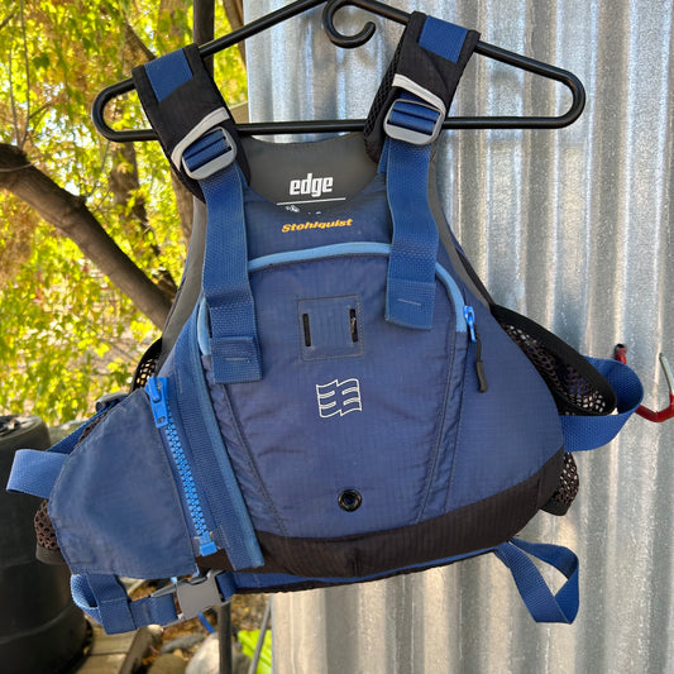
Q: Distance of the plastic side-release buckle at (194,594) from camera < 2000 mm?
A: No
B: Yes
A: B: Yes
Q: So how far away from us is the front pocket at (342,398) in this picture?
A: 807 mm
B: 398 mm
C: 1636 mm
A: A: 807 mm
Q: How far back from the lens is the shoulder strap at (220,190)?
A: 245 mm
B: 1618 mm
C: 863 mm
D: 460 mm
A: C: 863 mm
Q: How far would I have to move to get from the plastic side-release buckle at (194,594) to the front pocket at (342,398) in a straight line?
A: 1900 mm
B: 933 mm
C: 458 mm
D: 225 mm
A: D: 225 mm
